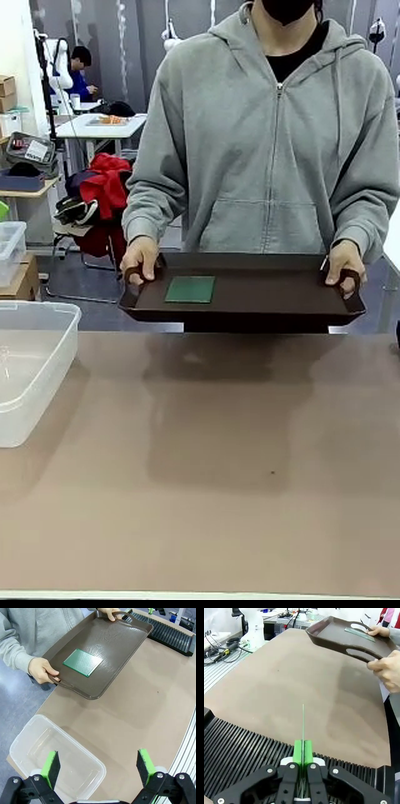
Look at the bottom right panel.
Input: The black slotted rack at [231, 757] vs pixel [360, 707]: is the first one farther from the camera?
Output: nope
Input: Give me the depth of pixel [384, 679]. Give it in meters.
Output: 0.261 m or so.
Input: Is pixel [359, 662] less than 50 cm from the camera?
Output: nope
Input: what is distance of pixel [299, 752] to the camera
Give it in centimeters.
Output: Its depth is about 12.3 cm.
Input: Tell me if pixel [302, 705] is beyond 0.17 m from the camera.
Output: yep
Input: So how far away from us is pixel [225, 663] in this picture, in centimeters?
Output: About 83.0 cm.
